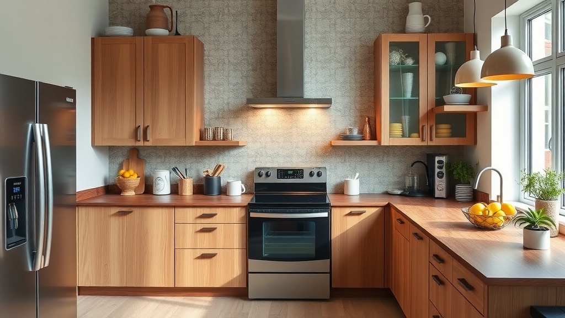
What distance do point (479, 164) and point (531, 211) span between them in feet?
5.39

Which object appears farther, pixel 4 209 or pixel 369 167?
pixel 369 167

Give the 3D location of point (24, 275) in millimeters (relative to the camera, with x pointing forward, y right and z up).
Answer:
(2207, -1227, -552)

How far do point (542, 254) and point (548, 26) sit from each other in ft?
5.45

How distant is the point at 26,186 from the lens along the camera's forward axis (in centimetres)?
219

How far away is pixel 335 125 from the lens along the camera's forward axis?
418 cm

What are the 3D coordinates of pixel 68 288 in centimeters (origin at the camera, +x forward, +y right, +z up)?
(264, -122, -74)

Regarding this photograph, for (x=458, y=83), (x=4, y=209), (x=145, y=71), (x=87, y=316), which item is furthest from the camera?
(x=145, y=71)

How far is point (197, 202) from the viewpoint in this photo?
361 centimetres

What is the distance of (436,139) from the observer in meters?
3.80

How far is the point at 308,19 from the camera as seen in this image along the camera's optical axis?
415 cm

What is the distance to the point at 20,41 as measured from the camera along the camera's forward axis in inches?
116

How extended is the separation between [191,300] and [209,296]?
15 centimetres

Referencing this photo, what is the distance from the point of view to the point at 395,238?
336 centimetres

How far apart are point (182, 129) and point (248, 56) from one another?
0.91 meters

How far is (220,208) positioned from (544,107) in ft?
7.78

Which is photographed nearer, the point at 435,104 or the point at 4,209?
the point at 4,209

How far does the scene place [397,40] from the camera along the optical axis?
3801mm

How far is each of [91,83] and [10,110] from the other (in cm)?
194

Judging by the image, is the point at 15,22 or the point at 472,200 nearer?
the point at 15,22

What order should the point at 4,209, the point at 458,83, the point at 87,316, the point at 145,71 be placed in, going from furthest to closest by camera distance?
the point at 145,71 → the point at 87,316 → the point at 458,83 → the point at 4,209

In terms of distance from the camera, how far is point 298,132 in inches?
165

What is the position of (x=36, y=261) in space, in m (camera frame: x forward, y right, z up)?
(2.26, -1.20, -0.50)
